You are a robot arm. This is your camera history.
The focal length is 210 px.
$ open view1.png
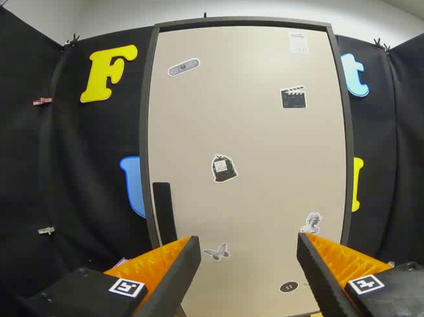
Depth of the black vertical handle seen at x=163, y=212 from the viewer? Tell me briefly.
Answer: Estimated at 374 mm.
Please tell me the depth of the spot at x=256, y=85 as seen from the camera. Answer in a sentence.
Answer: The spot at x=256, y=85 sits about 355 mm away.
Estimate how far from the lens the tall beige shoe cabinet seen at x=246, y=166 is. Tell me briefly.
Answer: 358 mm from the camera.
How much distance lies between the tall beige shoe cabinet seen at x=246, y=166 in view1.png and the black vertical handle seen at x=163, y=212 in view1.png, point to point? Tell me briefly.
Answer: Estimated: 181 mm.
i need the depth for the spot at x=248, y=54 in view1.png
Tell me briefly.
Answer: About 356 mm from the camera.
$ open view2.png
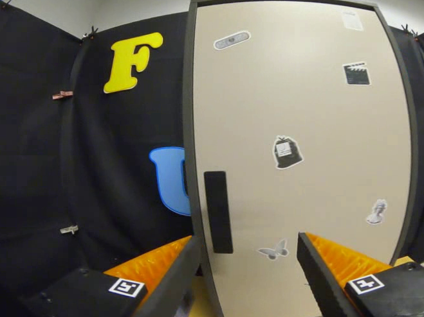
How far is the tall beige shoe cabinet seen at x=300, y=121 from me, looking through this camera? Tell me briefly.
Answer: About 294 mm from the camera.
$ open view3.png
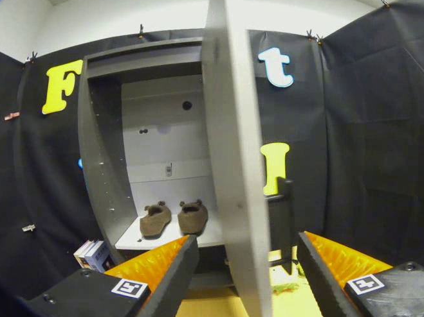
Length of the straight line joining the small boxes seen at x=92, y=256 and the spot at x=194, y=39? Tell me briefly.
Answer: Just about 854 mm.
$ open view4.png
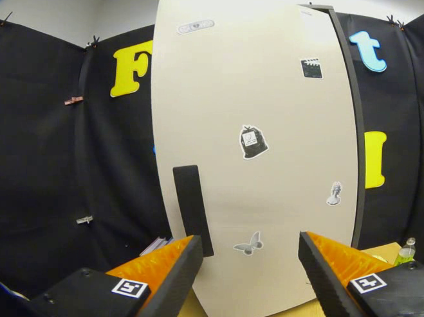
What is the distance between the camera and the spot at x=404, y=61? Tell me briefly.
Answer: Somewhere near 633 mm.
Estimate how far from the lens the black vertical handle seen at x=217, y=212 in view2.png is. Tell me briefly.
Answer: Close to 345 mm.
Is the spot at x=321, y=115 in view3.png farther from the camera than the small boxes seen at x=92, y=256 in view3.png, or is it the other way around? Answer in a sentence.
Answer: The spot at x=321, y=115 in view3.png is further away.
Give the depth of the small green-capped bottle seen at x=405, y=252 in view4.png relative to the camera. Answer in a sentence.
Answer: It's about 362 mm away.
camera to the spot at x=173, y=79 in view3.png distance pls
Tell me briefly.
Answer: Approximately 784 mm.
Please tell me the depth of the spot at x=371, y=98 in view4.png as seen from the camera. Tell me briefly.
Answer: Maybe 729 mm.
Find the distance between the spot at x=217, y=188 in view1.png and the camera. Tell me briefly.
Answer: 365 mm or so.
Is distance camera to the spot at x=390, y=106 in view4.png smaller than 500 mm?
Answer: no
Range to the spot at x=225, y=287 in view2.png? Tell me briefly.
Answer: Close to 361 mm.
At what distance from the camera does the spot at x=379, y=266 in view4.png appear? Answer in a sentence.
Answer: The depth is 69 mm.
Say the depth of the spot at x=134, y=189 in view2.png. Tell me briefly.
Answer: Maybe 831 mm.
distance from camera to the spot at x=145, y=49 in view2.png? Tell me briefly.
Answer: 829 mm from the camera.
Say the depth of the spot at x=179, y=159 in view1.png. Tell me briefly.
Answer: Roughly 375 mm from the viewpoint.
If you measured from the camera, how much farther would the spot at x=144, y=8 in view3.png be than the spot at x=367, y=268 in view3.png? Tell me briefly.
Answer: Approximately 865 mm.
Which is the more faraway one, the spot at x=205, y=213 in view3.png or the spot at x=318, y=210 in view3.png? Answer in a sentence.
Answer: The spot at x=318, y=210 in view3.png sits farther back.
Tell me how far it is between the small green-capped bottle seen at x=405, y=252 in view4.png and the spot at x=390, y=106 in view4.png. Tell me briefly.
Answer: Best guess: 770 mm.
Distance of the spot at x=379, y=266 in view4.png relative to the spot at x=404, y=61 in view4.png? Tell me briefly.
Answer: Just about 1248 mm.
